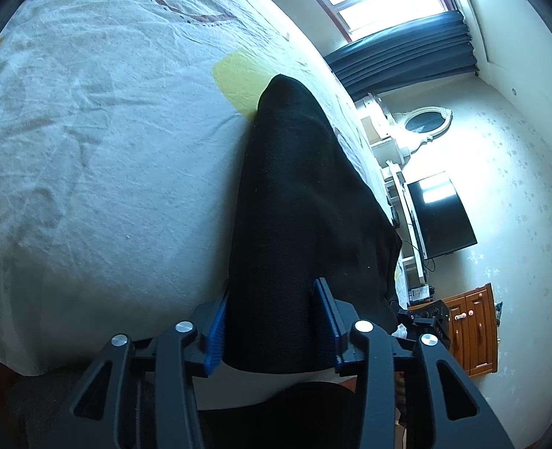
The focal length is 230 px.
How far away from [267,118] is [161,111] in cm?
7.9

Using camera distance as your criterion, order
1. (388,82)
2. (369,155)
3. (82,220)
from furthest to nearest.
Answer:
1. (388,82)
2. (369,155)
3. (82,220)

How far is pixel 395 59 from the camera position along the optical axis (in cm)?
207.4

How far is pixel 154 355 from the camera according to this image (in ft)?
0.186

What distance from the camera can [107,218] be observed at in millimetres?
74

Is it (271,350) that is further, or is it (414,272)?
(414,272)

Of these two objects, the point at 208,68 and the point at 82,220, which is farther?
the point at 208,68

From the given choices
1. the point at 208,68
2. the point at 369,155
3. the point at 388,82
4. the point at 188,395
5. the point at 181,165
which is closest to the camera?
the point at 188,395

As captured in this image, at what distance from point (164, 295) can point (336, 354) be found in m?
0.073

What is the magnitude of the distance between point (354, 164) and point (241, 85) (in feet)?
1.397

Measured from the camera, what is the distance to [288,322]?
0.093 meters

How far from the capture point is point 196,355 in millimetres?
60

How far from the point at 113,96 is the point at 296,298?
0.469ft

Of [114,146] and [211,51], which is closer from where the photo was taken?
[114,146]

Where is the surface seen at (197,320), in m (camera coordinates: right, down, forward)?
(-0.030, 0.036, 0.077)

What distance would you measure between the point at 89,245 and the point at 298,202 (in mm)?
107

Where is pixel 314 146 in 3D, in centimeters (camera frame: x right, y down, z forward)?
(3.0, -5.9, 16.3)

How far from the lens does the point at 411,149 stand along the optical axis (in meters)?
2.279

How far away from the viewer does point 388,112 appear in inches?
100.12

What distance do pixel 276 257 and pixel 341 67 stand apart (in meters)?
3.165

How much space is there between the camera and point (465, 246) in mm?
1326

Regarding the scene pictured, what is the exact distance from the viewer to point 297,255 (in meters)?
0.113

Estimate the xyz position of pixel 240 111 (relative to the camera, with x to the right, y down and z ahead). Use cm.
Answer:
(-3.1, -10.1, 18.2)
